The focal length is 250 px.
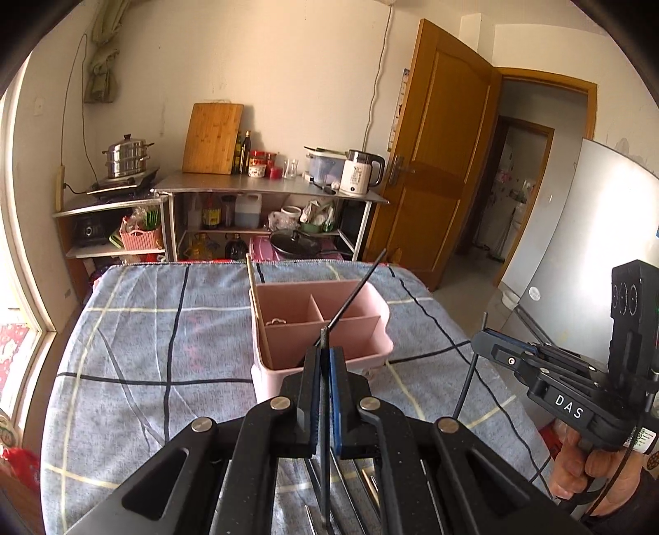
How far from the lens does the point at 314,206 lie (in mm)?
1500

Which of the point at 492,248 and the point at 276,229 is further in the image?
the point at 492,248

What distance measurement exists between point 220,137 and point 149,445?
1.49 metres

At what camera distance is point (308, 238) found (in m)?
1.43

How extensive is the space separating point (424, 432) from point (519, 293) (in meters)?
3.01

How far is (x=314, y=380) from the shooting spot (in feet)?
0.31

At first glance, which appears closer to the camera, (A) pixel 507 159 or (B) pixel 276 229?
(B) pixel 276 229

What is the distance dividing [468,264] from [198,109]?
322.0 centimetres

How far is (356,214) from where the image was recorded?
1.49 m

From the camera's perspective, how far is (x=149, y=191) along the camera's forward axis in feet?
3.10

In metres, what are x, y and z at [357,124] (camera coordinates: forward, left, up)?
(1.412, -0.203, 1.077)

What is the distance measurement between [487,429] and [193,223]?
62.73 inches

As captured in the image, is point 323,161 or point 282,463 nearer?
point 282,463

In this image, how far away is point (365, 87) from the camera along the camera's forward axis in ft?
4.12

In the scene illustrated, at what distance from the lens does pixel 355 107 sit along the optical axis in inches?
52.58

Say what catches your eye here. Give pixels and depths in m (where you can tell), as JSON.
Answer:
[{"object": "thin dark chopstick", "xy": [325, 445]}, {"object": "pink plastic divided basket", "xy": [371, 317], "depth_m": 0.292}]

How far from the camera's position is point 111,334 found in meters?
0.30

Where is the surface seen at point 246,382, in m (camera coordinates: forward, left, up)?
(0.314, 0.109, -0.128)
